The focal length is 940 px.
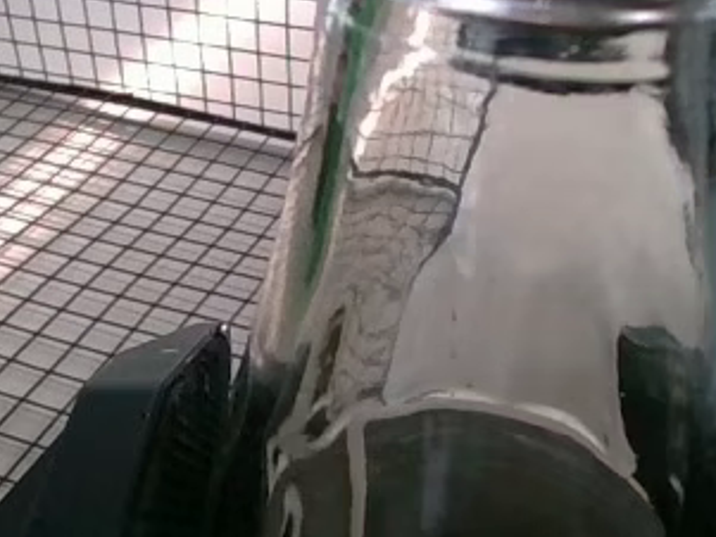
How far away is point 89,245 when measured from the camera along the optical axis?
0.31 metres

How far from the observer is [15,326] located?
271 mm

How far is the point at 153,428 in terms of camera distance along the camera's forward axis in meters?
0.07

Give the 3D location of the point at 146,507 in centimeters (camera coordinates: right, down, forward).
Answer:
(-1.5, 1.7, 6.7)

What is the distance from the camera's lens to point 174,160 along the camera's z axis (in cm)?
36.1

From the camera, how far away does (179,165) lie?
35.8 cm

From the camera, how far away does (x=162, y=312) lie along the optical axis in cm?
28.1

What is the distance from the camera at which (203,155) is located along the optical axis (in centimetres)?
36.6

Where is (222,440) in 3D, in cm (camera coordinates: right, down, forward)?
(-1.2, 1.5, 8.1)

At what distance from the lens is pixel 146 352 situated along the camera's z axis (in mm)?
83

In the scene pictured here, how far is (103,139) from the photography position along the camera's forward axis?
0.37m
